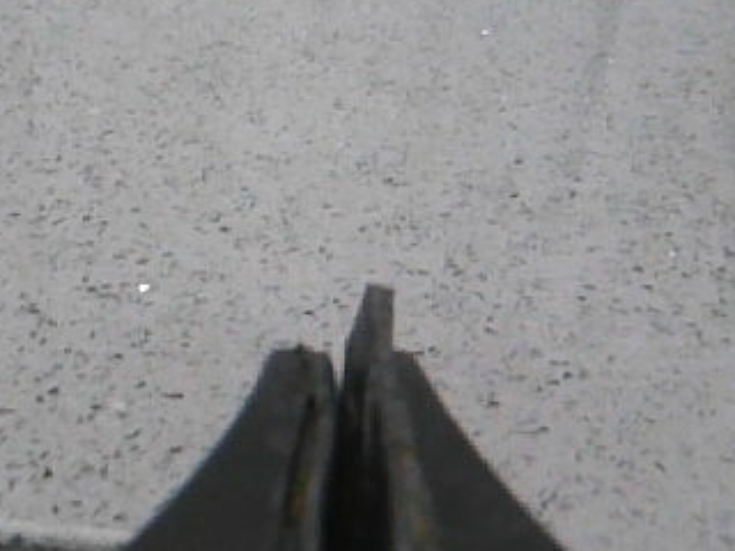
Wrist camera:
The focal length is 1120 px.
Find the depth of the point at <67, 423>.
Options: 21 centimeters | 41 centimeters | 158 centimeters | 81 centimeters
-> 21 centimeters
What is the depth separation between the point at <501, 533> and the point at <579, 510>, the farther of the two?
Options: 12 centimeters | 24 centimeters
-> 12 centimeters
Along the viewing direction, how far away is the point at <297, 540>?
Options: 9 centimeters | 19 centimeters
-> 9 centimeters
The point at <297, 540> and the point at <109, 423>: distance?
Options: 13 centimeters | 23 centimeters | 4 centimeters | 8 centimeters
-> 13 centimeters
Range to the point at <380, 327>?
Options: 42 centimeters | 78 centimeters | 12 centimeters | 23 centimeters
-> 12 centimeters
